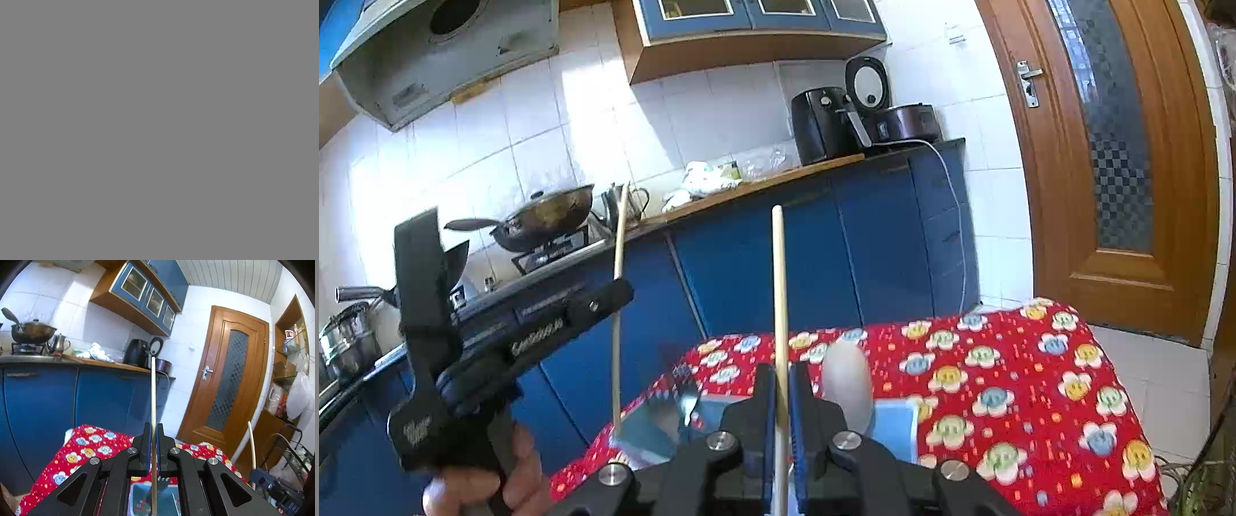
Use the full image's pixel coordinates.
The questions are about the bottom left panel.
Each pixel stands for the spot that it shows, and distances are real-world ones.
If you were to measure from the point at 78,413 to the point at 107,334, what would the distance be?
876mm

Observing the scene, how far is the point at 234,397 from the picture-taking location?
48.55 inches

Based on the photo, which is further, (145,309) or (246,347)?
(246,347)

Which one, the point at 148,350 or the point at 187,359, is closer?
the point at 148,350

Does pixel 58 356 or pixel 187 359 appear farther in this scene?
pixel 187 359

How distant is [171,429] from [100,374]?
129.2 cm

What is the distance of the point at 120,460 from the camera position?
0.065m

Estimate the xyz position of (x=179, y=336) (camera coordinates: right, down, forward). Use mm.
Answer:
(334, -788, 1491)

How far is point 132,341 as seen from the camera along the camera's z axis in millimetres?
1145

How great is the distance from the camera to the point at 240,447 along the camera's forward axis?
3.792 ft

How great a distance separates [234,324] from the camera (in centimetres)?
111.7

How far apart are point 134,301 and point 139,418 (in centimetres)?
108.1

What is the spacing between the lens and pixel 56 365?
37.4 cm

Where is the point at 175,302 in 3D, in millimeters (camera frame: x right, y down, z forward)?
(255, -1154, 1193)

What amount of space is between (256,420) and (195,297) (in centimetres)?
187.2

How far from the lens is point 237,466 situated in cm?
103.6

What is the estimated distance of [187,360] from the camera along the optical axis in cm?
147.2
